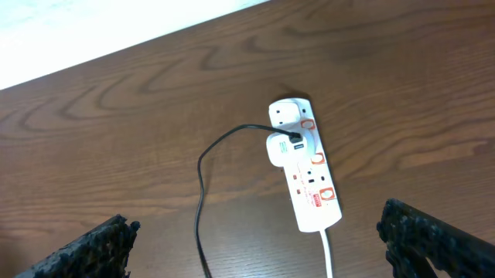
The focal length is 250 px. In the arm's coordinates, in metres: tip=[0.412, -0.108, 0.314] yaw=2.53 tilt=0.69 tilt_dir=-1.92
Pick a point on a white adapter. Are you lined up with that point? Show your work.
White adapter: pixel (296, 154)
Where the gripper would land if lowered vertically: (288, 205)
Error right in the image ~ 0.017 m
Error up in the image ~ 0.072 m
Image right, in the arm's axes = (cos(yaw), sin(yaw)) = (cos(2.53), sin(2.53)) = (-0.819, 0.574)
Image up, in the arm's axes = (-sin(yaw), cos(yaw)) = (-0.574, -0.819)
Move = error right * image right + error up * image up = 0.017 * (-0.819, 0.574) + 0.072 * (-0.574, -0.819) = (-0.055, -0.049) m
Target = tip + move = (0.412, -0.108) + (-0.055, -0.049) = (0.357, -0.157) m
Distance to move = sqrt((-0.055)**2 + (-0.049)**2) = 0.074 m
Lined up (within 0.02 m)? 0.074 >= 0.02, so no
